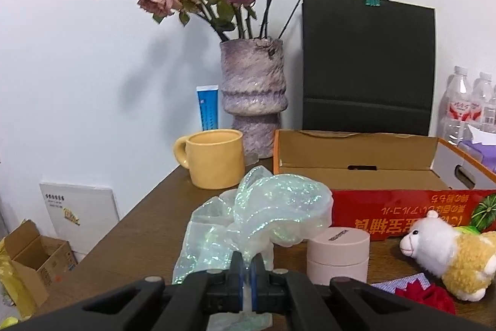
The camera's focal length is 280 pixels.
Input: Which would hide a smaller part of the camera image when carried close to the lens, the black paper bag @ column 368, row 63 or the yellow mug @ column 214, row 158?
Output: the yellow mug
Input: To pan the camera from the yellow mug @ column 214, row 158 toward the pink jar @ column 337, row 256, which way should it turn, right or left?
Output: right
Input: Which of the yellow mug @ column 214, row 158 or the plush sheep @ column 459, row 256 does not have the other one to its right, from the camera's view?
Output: the plush sheep
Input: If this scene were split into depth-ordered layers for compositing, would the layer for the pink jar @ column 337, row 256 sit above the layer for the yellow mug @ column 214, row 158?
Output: yes
